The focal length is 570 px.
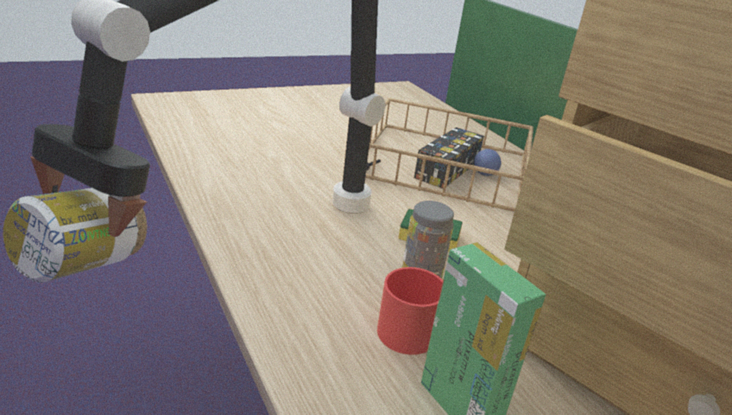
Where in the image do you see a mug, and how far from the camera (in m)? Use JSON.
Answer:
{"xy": [405, 318], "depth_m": 0.686}

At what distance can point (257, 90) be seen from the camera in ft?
5.010

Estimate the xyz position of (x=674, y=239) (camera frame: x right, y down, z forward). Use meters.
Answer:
(0.261, 0.027, 0.481)

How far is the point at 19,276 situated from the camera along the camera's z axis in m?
2.130

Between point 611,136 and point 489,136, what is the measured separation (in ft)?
2.473

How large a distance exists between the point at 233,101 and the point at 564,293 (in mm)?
1021

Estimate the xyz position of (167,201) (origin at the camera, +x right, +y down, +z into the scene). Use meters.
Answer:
(-0.947, -0.027, 2.720)

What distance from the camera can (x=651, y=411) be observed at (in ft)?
2.062

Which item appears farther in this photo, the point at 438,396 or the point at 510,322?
the point at 438,396

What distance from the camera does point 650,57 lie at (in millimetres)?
480

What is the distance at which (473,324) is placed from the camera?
0.569 meters

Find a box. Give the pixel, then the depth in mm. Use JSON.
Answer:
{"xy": [449, 150], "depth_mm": 1139}

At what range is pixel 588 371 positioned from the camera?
67.2cm

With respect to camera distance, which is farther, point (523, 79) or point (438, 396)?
point (523, 79)

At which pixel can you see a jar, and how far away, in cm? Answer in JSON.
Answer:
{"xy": [66, 234], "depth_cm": 57.0}

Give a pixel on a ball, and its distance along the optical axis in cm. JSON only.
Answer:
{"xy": [488, 161], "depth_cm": 117.2}

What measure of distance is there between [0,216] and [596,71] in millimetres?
2643

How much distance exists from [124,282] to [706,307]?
6.841 ft

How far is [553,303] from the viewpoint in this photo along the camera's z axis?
680 mm

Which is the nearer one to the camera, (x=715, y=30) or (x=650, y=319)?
(x=715, y=30)

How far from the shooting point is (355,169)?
0.976 meters
